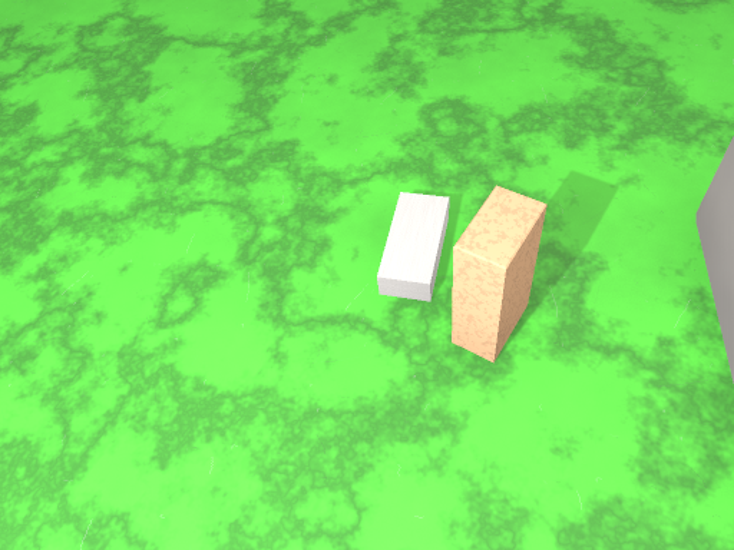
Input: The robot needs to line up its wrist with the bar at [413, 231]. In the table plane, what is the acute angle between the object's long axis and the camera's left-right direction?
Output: 77°
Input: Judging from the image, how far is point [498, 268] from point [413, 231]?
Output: 11 cm
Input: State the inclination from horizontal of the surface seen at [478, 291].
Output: 90°
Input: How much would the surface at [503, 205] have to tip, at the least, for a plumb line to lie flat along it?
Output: 90°
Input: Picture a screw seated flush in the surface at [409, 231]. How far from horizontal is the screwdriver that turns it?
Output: 90°
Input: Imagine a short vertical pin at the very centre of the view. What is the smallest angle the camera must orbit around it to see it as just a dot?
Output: 36°
